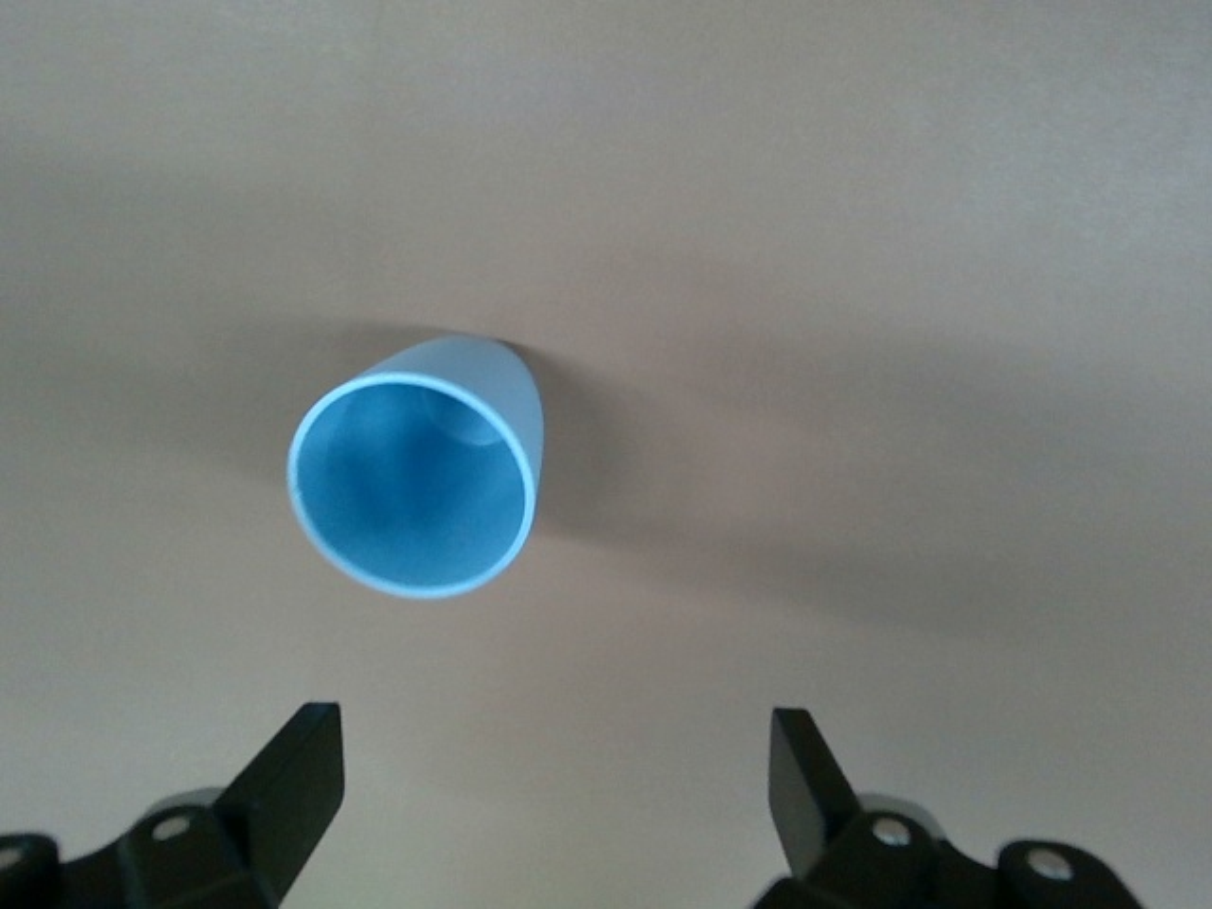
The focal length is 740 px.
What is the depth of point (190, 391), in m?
0.331
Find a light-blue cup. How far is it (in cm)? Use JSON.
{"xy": [413, 463], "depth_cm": 31.4}
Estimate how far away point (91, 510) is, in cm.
35.6
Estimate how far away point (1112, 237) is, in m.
0.292
